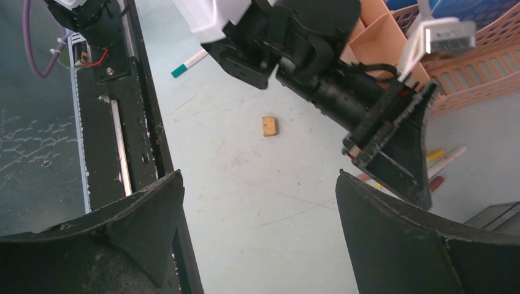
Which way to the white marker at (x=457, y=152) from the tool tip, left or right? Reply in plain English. The side of the gripper that the white marker at (x=457, y=152) is on is the right.
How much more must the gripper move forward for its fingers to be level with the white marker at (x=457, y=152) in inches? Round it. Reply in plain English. The axial distance from the jaws to the white marker at (x=457, y=152) is 7 inches.
